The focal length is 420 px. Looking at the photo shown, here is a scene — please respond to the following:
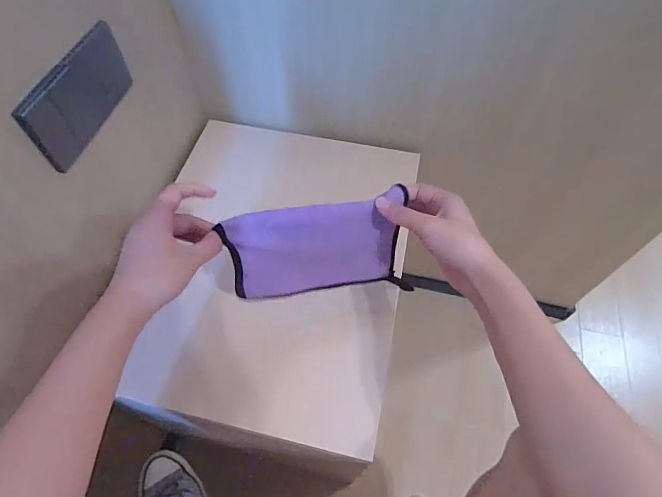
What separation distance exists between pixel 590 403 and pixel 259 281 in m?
0.322

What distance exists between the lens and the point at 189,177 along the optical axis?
691mm

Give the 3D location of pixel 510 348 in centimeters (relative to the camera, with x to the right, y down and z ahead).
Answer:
(14.3, 8.0, 33.6)

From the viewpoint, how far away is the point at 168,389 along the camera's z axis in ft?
1.695

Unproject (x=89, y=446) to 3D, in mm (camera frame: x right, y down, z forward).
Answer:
(-161, 131, 278)

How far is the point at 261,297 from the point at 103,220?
25.6cm

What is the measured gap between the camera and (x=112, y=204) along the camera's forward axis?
1.882ft

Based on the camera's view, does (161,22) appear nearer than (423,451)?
Yes

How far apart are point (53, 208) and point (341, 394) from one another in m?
0.411

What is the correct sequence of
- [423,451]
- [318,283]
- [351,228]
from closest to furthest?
1. [351,228]
2. [318,283]
3. [423,451]

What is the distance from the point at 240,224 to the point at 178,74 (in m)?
0.359

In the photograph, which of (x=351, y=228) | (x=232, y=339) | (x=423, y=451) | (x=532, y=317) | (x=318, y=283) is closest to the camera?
(x=532, y=317)

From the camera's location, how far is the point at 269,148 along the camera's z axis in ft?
2.367

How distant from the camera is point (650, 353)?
1094 mm

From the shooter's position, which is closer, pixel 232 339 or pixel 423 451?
pixel 232 339

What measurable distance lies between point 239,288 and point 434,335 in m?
0.710

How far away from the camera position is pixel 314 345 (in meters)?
0.575

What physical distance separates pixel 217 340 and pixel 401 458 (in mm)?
711

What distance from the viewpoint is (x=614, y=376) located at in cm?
108.5

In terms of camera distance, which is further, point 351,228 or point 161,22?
point 161,22

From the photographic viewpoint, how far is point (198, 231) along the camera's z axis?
0.401 meters

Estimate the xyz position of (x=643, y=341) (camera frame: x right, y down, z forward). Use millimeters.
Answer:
(815, 243, 1098)

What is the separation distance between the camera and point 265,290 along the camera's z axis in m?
0.479
